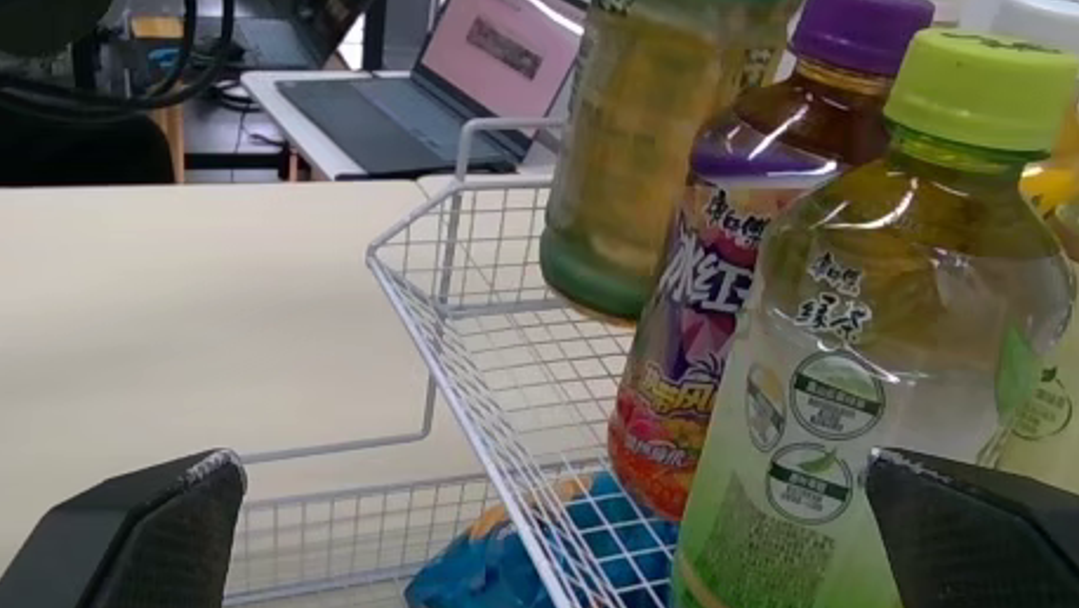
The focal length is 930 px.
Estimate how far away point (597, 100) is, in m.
0.308
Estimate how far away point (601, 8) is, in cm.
29.7
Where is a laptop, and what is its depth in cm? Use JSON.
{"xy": [382, 111], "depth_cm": 136.0}
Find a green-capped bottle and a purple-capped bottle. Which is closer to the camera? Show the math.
Green-capped bottle: pixel (912, 295), depth ≈ 18.7 cm
Purple-capped bottle: pixel (806, 128), depth ≈ 24.5 cm
Depths: 18.7 < 24.5
Answer: green-capped bottle
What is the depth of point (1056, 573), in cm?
7.1
